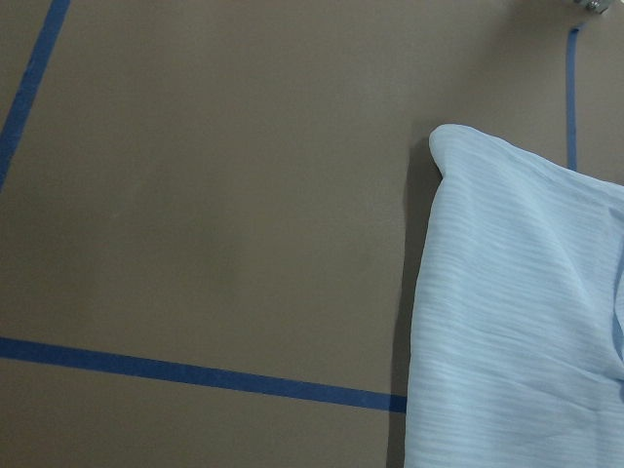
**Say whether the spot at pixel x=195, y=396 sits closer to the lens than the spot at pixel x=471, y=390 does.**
yep

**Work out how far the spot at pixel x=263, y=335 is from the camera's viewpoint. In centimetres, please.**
roughly 26.9 centimetres

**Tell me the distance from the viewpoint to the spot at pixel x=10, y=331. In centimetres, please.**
roughly 23.3 centimetres

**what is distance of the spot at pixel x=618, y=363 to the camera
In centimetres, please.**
roughly 33.2 centimetres

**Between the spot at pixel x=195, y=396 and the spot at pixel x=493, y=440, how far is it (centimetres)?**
roughly 19.1 centimetres

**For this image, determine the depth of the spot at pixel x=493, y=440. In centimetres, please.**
roughly 29.2 centimetres

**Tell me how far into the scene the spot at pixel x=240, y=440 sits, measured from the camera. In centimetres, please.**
roughly 25.3 centimetres

